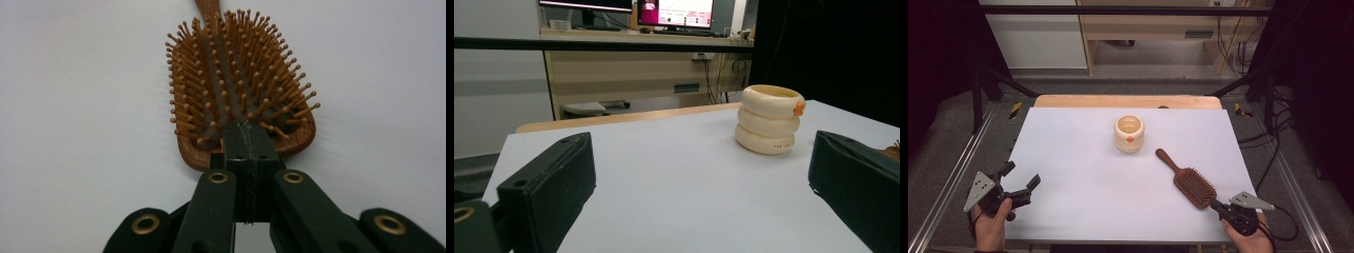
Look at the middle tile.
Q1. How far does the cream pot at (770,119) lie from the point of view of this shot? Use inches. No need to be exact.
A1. Roughly 14 in

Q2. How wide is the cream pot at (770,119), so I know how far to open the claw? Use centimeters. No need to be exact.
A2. Roughly 10 cm

